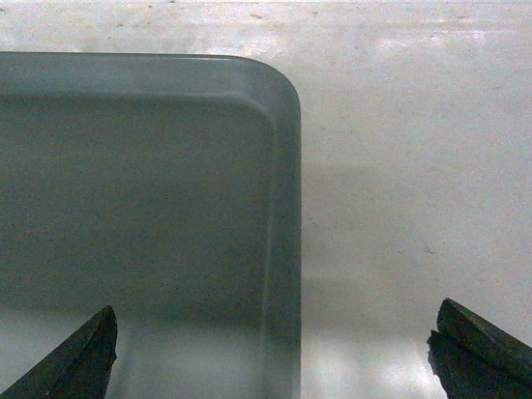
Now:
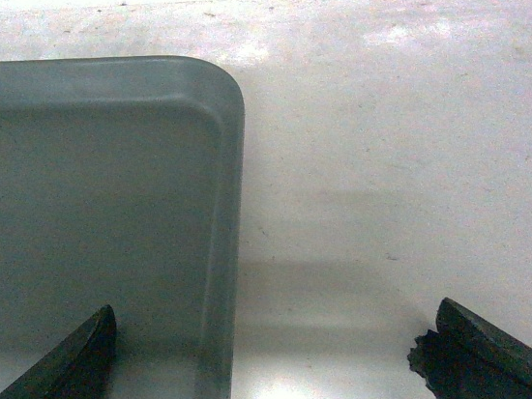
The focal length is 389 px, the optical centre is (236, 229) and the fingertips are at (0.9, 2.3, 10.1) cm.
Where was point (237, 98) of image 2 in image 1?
[293, 99]
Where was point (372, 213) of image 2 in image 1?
[413, 210]
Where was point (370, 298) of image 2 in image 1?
[411, 286]
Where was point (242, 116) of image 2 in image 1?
[298, 117]
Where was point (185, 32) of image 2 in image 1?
[233, 31]
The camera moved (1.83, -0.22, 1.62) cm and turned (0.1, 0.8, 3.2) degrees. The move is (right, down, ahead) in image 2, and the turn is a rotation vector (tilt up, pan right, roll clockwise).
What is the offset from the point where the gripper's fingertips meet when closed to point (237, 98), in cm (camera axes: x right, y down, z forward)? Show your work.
In image 1: (293, 99)
Lens distortion: small
Corrected for the turn = (293, 99) rotated by (-0.1, -0.8, -3.2) degrees = (280, 97)
Shift in x = 280 - 237 = 43 px
Pixels from centre = 280 - 236 = 44 px
Depth = (focal length * move right - pixels from centre * move ahead) / shift = (389 * 1.83 - 44 * 1.62) / 43 = (711.87 - 71.28) / 43 = 640.59 / 43 = 14.9 cm
Right of the camera = (x - centre x) * depth / focal length = (237 - 236) * 14.9 / 389 = 0.0 cm
Down from the camera = (y - centre y) * depth / focal length = (98 - 229) * 14.9 / 389 = -5.0 cm
Offset = (right, down, depth) - fingertips = (0.0, -5.0, 14.9) - (0.9, 2.3, 10.1) = (-0.9, -7.3, 4.8) cm
Between the fingers? no
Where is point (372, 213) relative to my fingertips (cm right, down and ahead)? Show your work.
In image 1: (413, 210)
Lens distortion: small
Corrected for the turn = (413, 210) rotated by (-0.1, -0.8, -3.2) degrees = (405, 201)
Shift in x = 405 - 372 = 33 px
Pixels from centre = 405 - 236 = 169 px
Depth = (focal length * move right - pixels from centre * move ahead) / shift = (389 * 1.83 - 169 * 1.62) / 33 = (711.87 - 273.78) / 33 = 438.09 / 33 = 13.3 cm
Right of the camera = (x - centre x) * depth / focal length = (372 - 236) * 13.3 / 389 = 4.6 cm
Down from the camera = (y - centre y) * depth / focal length = (213 - 229) * 13.3 / 389 = -0.5 cm
Offset = (right, down, depth) - fingertips = (4.6, -0.5, 13.3) - (0.9, 2.3, 10.1) = (3.7, -2.8, 3.2) cm
Between the fingers? no
